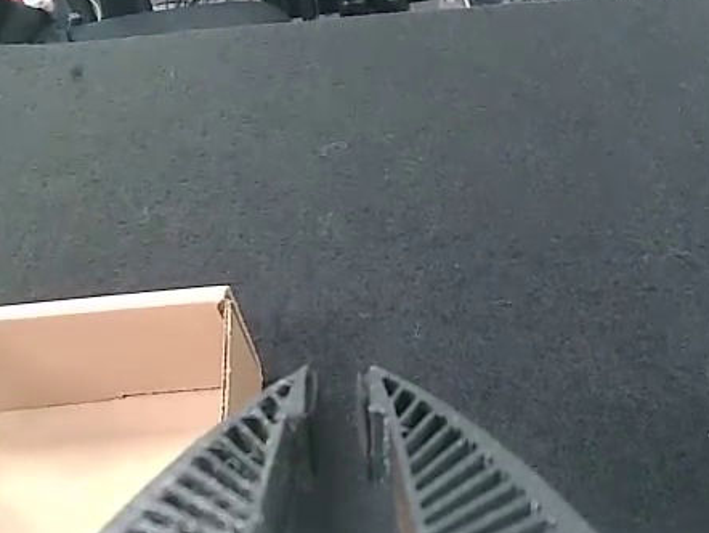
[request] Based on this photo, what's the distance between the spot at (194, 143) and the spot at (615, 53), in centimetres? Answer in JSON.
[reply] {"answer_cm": 21.0}
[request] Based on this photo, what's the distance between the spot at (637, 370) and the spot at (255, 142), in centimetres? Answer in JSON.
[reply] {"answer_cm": 20.1}
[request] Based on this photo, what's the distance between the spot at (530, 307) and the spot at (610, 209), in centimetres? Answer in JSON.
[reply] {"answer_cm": 6.1}
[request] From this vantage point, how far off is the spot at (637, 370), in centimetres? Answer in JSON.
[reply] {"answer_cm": 24.8}
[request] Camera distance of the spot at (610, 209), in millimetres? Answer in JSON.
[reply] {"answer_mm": 296}
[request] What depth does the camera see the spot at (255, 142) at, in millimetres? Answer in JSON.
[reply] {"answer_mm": 350}
